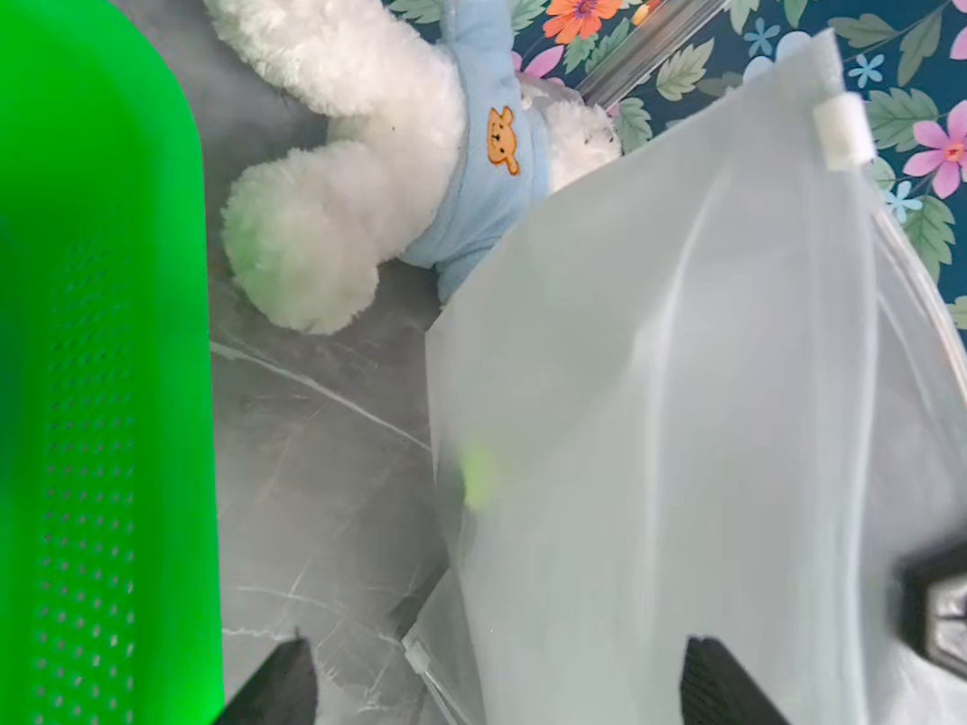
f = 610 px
To center the white teddy bear on the gripper's axis, what sideways and vertical motion is required? Answer in a sentence.
The move is 3.8 cm to the left and 1.6 cm up.
In gripper-forward terms, how far away is the white teddy bear from the tips? Tell me briefly.
About 27.6 cm along the axis.
